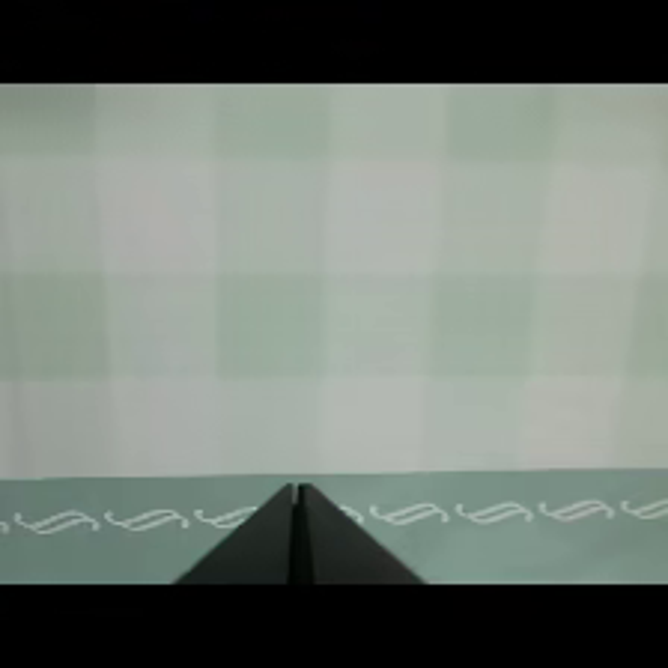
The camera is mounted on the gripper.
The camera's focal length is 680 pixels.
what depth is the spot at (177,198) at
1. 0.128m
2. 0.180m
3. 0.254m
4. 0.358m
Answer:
3
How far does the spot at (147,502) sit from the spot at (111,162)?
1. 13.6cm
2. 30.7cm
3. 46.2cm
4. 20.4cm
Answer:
1
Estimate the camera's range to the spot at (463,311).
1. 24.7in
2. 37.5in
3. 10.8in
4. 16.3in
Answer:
3
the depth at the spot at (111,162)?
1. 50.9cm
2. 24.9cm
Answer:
2
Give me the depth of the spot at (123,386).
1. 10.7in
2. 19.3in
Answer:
1
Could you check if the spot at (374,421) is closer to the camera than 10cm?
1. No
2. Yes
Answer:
1
